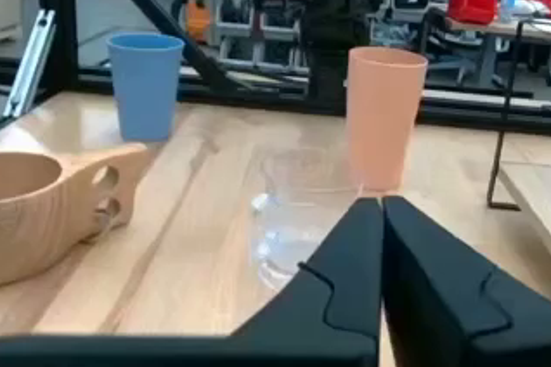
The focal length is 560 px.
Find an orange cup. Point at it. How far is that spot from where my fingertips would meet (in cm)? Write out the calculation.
Where the fingertips would meet: pixel (377, 218), depth ≈ 10.9 cm
Orange cup: pixel (383, 68), depth ≈ 50.3 cm
Ahead = object depth - fingertip depth = 50.3 - 10.9 = 39.4 cm
Right of the fingertips ≈ 4.4 cm
Down from the fingertips ≈ -6.8 cm
Distance = sqrt(ahead^2 + right^2 + down^2) = sqrt(39.4^2 + 4.4^2 + (-6.8)^2) = 40.2 cm
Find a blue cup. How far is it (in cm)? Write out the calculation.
Location: (144, 52)
Edge pixels: (113, 87), (177, 87)
Span in pixels = 177 - 113 = 64 px
True span ≈ 6.6 cm
Distance from the camera = focal length * true span / span in pixels = 560 * 6.6 / 64 = 57.8 cm
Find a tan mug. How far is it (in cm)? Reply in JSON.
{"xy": [11, 205], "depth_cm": 34.0}
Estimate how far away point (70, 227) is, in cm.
38.7
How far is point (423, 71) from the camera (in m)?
0.518
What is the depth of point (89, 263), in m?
0.394
